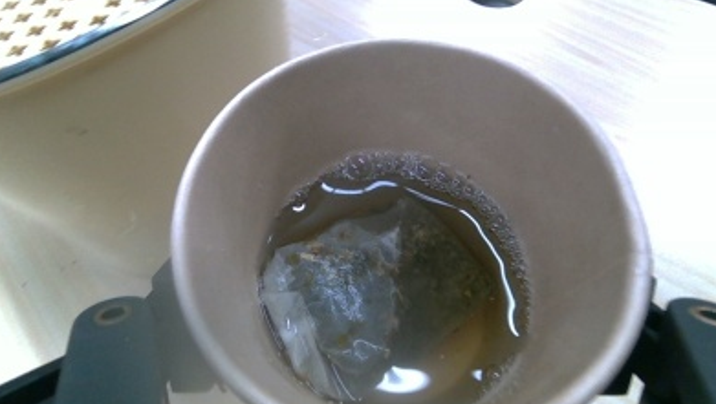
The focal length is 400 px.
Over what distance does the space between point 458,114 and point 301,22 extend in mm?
248

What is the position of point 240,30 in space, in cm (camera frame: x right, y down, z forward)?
(-3.7, -5.4, 12.3)

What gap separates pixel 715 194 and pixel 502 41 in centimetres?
15.9

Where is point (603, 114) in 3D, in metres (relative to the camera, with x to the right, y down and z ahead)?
(0.151, -0.054, 0.250)

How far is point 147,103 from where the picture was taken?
0.366ft

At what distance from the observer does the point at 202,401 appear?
0.17m

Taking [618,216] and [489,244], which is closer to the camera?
[618,216]

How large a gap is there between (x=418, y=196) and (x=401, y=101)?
0.04 meters

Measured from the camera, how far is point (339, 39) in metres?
0.30

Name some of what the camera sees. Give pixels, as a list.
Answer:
- paper cup (233, 167)

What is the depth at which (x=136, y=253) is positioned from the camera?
170mm

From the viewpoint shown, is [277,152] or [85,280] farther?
[85,280]

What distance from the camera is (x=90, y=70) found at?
0.09m

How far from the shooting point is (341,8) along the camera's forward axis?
31.9cm

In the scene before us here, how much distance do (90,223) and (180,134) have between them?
2.11 inches

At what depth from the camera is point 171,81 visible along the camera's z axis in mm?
113

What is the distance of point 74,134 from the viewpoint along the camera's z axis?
0.10 meters
